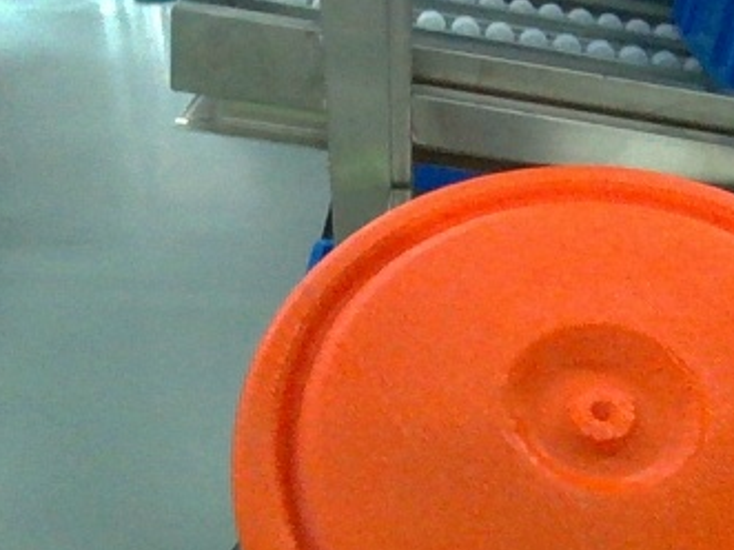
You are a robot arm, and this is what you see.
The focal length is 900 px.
Based on this photo, what's the distance between the spot at (604,460) and the point at (373,85)? [inches]
Around 25.6 inches, point to point.
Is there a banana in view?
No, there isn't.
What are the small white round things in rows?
Rollers or balls on a metal frame.
Please compare the point at (373,85) and the spot at (604,460) and say which is nearer to the camera.
the spot at (604,460)
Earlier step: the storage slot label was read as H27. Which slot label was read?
H27
Please estimate how far the point at (329,100) lies from the point at (701,528). [inches]
I get 26.0 inches.
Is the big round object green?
No, the big round object is orange.
